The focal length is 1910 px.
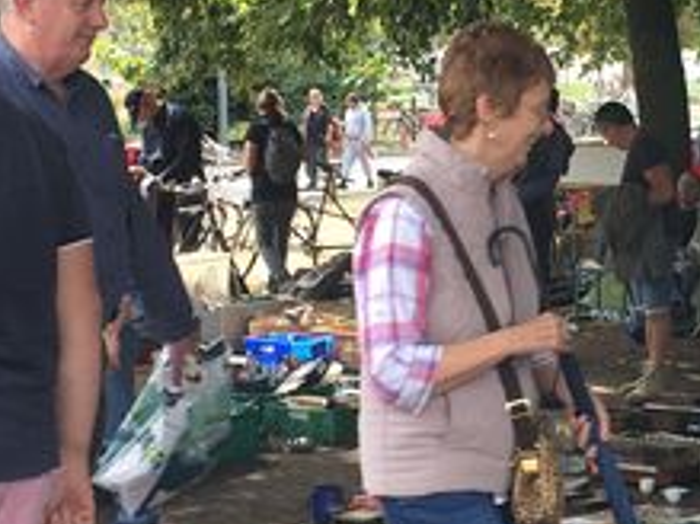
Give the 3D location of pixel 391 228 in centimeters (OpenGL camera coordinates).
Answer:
(9, 7, -393)

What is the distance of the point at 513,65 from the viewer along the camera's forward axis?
3950 millimetres

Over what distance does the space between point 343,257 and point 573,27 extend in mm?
7098

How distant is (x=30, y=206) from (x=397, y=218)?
80cm

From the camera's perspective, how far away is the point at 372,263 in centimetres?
394

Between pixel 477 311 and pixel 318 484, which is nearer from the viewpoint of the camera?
pixel 477 311

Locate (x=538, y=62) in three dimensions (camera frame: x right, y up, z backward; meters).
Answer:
(0.39, 0.41, -3.99)

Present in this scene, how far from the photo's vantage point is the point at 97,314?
12.2 ft

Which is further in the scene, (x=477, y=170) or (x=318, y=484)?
(x=318, y=484)

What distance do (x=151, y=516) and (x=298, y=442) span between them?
6.19 feet

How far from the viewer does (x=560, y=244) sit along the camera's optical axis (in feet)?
53.2

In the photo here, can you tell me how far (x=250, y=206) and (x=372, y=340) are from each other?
14.0m

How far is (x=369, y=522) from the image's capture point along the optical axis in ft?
26.5

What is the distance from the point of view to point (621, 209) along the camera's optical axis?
11897 millimetres

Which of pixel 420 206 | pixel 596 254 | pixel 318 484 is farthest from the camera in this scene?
pixel 596 254

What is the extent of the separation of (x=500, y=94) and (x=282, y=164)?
13128mm

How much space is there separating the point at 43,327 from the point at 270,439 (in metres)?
6.58

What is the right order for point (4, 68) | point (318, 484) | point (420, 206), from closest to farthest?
point (420, 206) → point (4, 68) → point (318, 484)

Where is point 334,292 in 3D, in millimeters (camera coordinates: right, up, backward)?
(-131, -256, -16176)

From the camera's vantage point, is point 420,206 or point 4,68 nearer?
point 420,206

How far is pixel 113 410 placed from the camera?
8038 millimetres

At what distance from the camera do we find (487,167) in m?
4.04

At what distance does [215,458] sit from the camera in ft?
30.6
